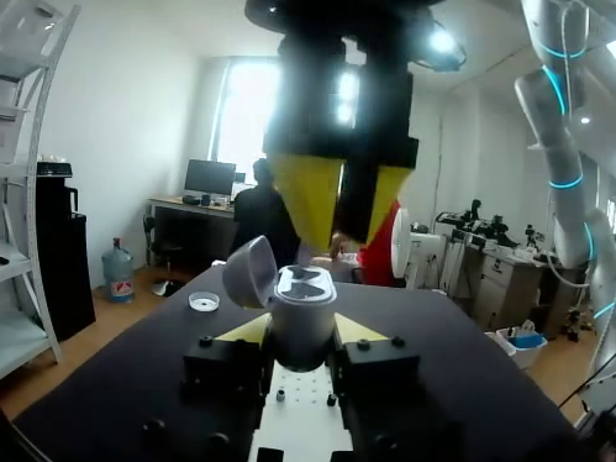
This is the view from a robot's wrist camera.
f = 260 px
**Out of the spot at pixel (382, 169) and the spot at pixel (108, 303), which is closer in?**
The spot at pixel (382, 169)

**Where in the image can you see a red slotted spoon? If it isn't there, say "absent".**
absent

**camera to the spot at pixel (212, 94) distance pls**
2.53 metres

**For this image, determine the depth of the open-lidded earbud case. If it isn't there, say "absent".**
0.09 metres

